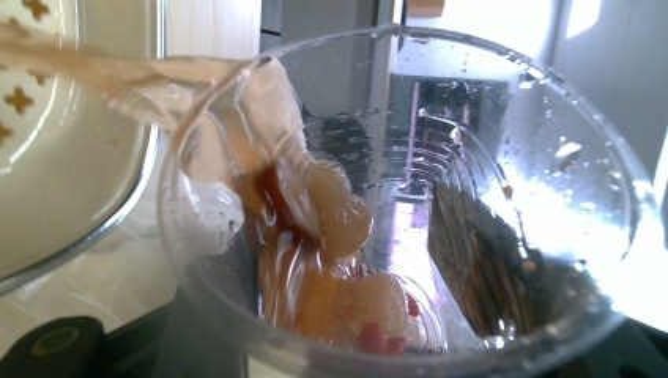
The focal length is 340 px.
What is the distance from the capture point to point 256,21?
46.1 centimetres
